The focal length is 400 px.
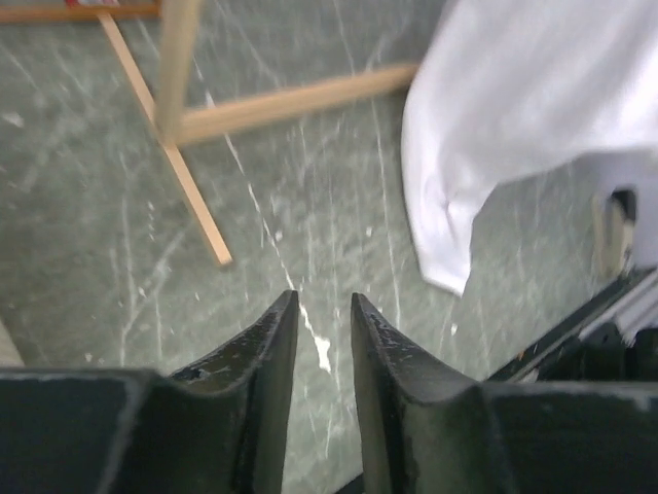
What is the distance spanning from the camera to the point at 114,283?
1.165 ft

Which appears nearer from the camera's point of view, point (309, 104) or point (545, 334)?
point (309, 104)

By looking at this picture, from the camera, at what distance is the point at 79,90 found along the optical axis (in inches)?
15.22

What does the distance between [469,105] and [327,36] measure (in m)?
0.22

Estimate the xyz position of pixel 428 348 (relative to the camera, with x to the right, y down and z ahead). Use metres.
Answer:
(0.118, 0.115, 0.471)

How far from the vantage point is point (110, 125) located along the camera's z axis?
1.279ft

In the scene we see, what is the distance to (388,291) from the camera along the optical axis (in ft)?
1.54

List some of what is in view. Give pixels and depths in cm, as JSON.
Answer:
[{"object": "shirt", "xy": [524, 103], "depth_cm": 40.5}]

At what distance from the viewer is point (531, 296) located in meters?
0.57

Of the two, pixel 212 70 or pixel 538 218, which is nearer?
pixel 212 70

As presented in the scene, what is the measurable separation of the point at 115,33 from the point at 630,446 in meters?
0.49

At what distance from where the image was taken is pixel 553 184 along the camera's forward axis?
0.66 metres

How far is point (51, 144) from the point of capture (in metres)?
0.36

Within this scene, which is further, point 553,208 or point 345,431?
point 553,208

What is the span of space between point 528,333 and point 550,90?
1.048 ft

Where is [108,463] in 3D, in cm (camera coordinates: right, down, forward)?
(-1.8, 1.8, 3.4)

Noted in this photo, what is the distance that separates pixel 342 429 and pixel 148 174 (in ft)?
1.05

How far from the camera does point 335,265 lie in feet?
1.48
